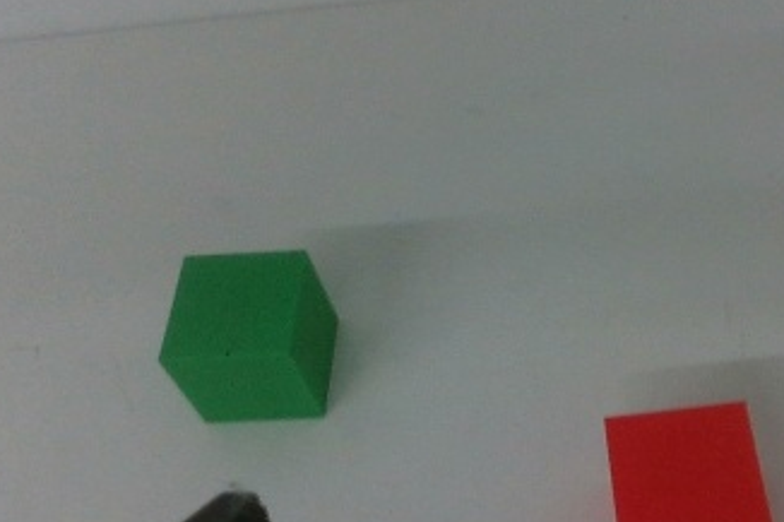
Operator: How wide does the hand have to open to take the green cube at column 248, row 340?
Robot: 6.9 centimetres.
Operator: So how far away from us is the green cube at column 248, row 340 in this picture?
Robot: 41.1 centimetres.
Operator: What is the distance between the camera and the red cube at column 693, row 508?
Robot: 35.3 centimetres.
